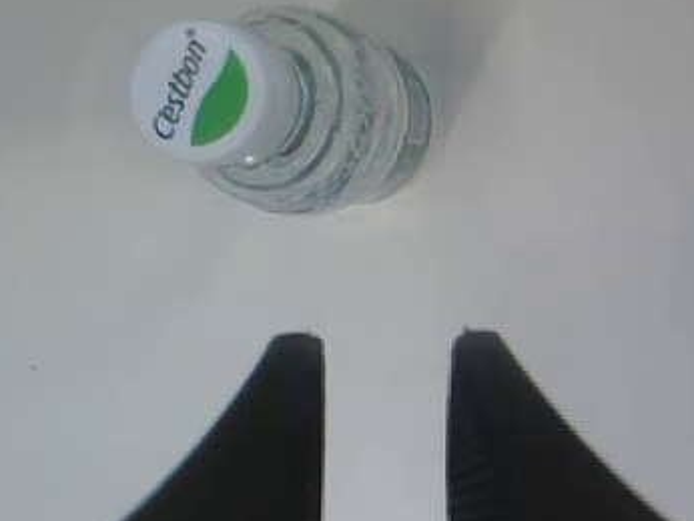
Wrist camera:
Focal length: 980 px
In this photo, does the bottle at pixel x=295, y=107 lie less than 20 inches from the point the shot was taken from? Yes.
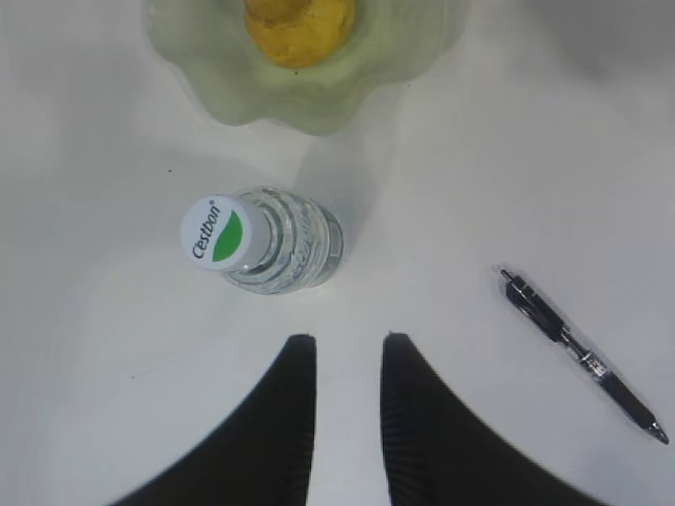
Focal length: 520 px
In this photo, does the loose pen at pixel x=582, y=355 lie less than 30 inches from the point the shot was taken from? Yes.
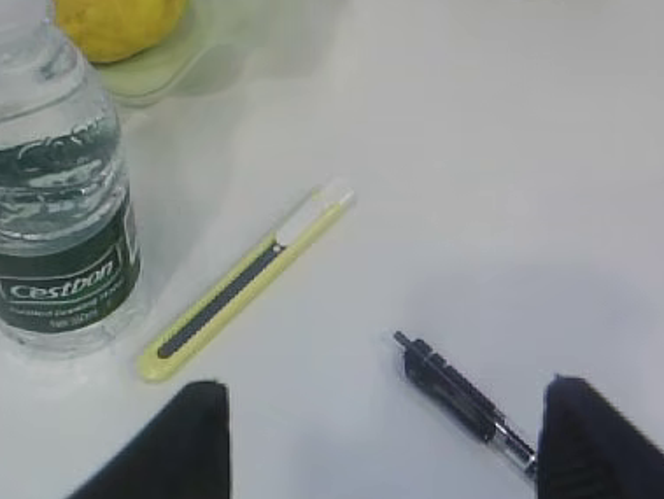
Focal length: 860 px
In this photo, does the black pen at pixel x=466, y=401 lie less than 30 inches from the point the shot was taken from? Yes.
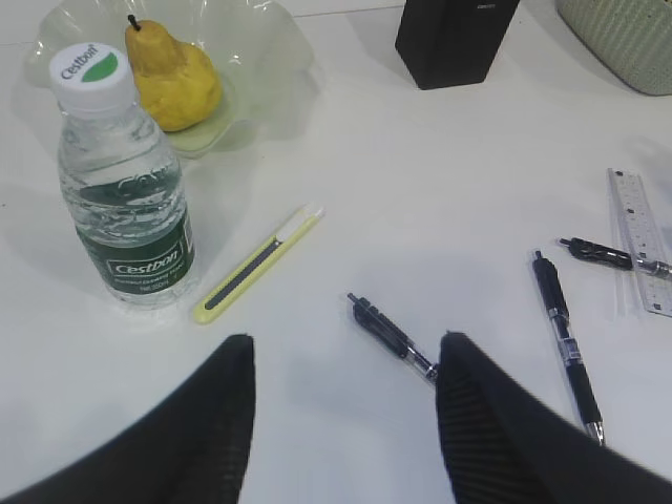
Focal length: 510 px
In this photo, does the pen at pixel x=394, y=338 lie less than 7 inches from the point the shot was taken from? No.
